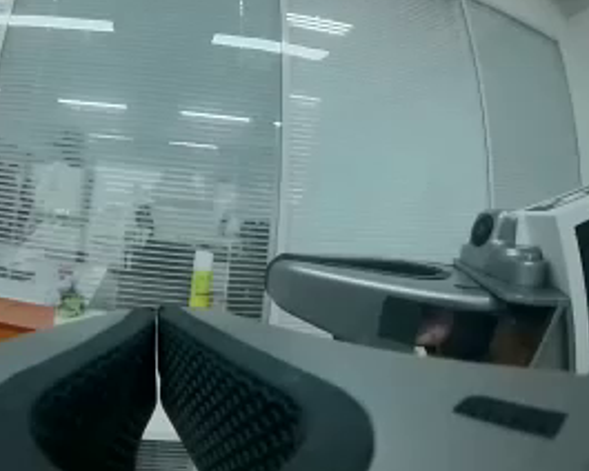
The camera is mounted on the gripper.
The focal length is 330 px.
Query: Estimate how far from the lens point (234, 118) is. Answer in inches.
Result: about 44.7 in
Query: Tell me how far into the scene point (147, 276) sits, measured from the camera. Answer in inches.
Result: about 41.4 in
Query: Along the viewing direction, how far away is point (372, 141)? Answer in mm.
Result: about 1394 mm
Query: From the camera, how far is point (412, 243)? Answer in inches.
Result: about 59.5 in
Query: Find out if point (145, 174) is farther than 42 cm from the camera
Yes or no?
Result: yes
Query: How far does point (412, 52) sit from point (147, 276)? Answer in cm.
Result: about 149.6 cm
